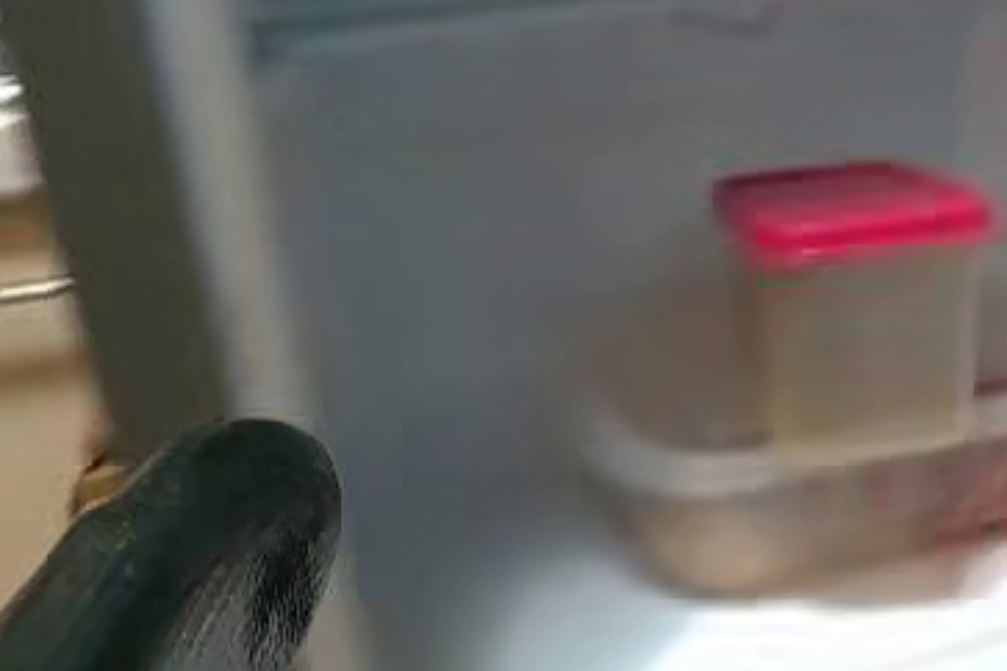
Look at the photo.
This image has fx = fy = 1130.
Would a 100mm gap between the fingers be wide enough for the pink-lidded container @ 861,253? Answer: Yes.
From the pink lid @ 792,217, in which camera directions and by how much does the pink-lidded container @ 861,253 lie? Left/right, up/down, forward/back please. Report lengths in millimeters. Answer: Right by 17mm, down by 11mm, back by 9mm.
